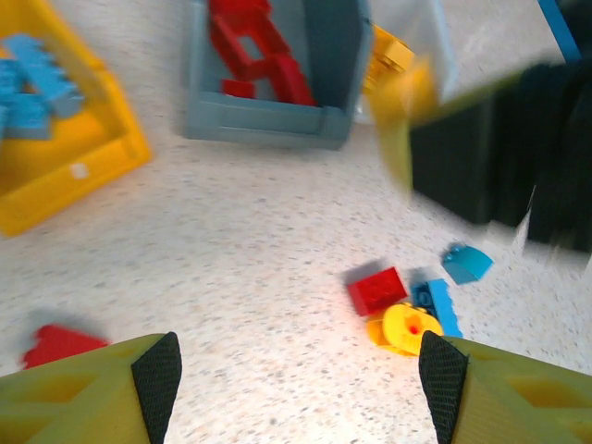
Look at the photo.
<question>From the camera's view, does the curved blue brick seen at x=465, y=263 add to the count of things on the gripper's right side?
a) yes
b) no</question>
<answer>a) yes</answer>
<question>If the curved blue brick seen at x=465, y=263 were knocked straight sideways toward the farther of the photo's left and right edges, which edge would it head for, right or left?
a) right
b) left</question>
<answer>b) left</answer>
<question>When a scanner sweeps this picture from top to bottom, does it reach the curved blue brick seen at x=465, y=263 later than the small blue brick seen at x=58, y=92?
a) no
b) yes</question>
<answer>b) yes</answer>
